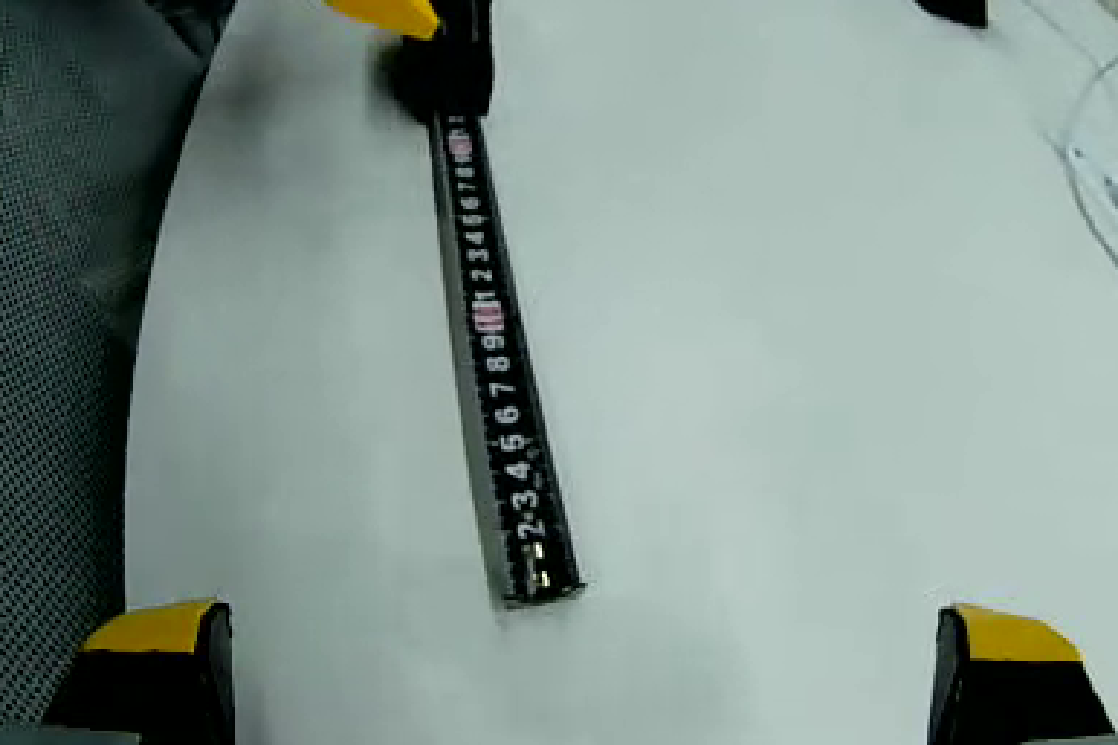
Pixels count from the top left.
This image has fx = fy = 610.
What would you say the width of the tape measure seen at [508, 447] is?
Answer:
Around 26 mm
